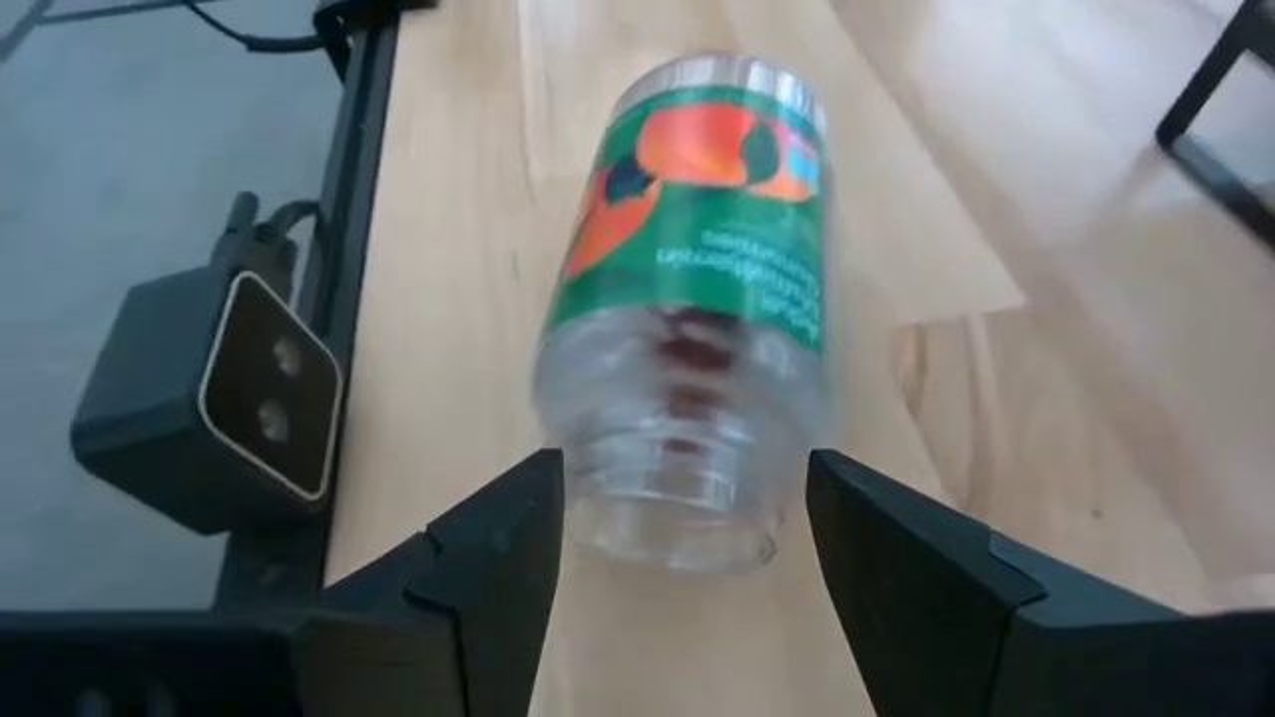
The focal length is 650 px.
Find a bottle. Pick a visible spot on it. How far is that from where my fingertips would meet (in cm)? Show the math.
Where the fingertips would meet: pixel (694, 474), depth ≈ 10.9 cm
Bottle: pixel (680, 367), depth ≈ 11.6 cm
Ahead = object depth - fingertip depth = 11.6 - 10.9 = 0.7 cm
Right of the fingertips ≈ -0.2 cm
Down from the fingertips ≈ -1.8 cm
Straight-line distance = √(ahead² + right² + down²) = √(0.7² + (-0.2)² + (-1.8)²) = 1.9 cm
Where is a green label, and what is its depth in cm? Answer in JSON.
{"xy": [702, 212], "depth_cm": 12.9}
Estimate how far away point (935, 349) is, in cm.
17.6
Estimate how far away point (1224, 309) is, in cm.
17.5
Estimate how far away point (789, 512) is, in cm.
15.2
